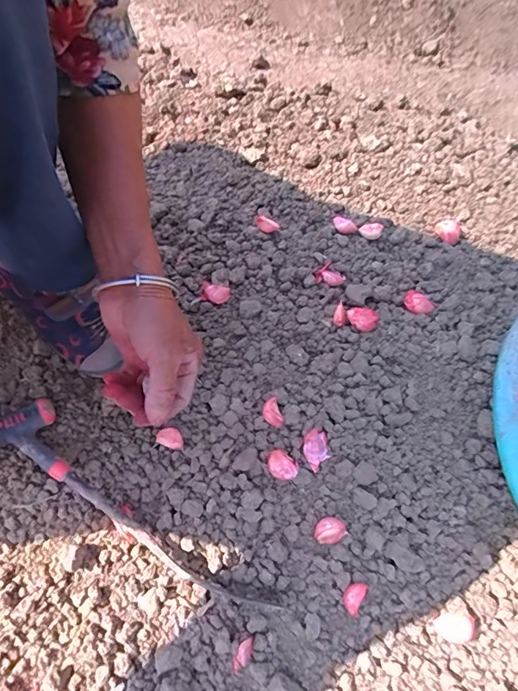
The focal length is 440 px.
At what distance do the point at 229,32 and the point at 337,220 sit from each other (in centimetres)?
55.0

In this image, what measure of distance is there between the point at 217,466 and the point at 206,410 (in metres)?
0.059

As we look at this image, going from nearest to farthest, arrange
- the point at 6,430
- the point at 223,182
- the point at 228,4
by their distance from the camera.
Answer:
the point at 6,430 → the point at 223,182 → the point at 228,4

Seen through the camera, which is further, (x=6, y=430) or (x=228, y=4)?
(x=228, y=4)

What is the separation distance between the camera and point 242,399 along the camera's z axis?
1.530 ft

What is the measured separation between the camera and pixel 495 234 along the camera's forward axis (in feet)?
1.792

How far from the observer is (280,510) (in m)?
0.418

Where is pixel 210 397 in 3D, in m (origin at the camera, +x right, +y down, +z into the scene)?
(-0.051, 0.054, 0.466)

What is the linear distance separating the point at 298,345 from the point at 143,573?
270 mm

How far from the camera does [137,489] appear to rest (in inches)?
16.83

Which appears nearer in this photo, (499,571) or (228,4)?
(499,571)

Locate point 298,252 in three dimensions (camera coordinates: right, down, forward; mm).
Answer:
(48, -112, 533)

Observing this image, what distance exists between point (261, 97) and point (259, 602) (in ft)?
2.183

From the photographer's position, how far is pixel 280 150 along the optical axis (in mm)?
616

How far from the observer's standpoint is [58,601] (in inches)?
15.30

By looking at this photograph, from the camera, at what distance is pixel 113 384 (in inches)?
14.98

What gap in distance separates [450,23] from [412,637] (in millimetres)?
948

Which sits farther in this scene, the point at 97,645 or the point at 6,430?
the point at 6,430

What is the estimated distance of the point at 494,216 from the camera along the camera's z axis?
1.829 feet

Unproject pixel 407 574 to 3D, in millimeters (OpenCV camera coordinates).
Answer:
(131, 202, 391)

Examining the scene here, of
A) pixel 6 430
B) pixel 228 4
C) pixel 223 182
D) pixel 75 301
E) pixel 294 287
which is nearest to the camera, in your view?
pixel 6 430

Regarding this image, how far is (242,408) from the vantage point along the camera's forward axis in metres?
0.462

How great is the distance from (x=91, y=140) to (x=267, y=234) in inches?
10.19
